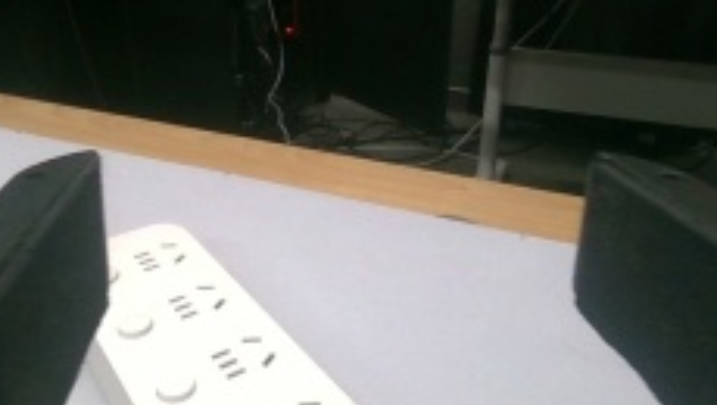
The camera is separated from the spot at pixel x=559, y=138 by 2.2 metres.
How much farther the spot at pixel x=681, y=157 is than the spot at pixel x=431, y=194 from the camera: 1.6 metres.
In terms of distance to the camera, between the power strip near x=238, y=397 and the spot at pixel x=550, y=160 the larger belongs to the spot at pixel x=550, y=160.
Between the spot at pixel x=618, y=79 and the power strip near x=238, y=397, the distance is 1.5 metres.
The z-distance from the camera to the spot at pixel x=123, y=101 is 1.7 metres.
The distance between the camera and the spot at pixel x=618, y=79 comes out to 1.6 metres.
The camera is separated from the spot at pixel x=690, y=154 by 2.1 metres.
The straight-line distance between the spot at pixel x=559, y=138 and the spot at pixel x=690, y=154 is 0.4 metres.
